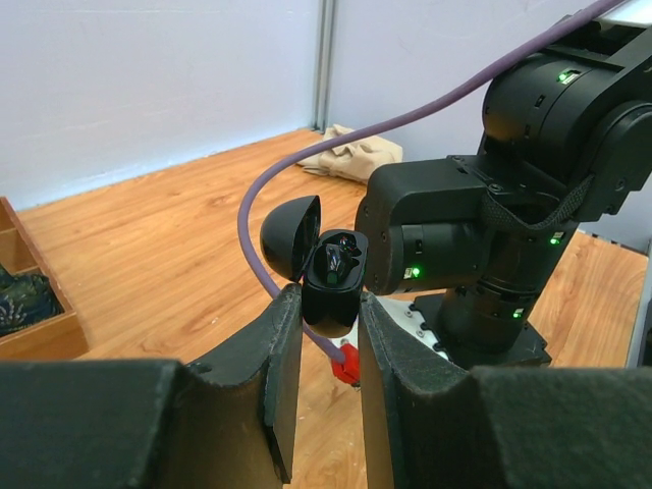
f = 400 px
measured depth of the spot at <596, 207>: 0.190 m
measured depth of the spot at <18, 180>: 0.553 m
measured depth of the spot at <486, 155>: 0.238 m
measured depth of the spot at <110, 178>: 0.649 m
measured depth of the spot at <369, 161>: 0.664 m
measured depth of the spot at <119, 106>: 0.618 m
